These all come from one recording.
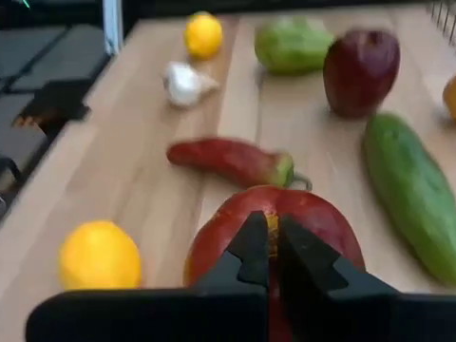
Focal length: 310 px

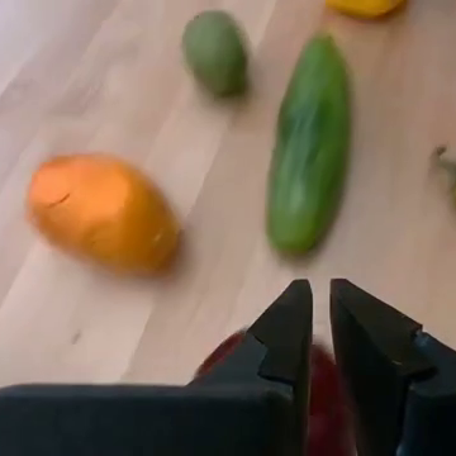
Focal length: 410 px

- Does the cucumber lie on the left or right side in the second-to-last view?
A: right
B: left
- A: right
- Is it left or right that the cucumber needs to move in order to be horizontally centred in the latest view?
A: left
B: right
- A: left
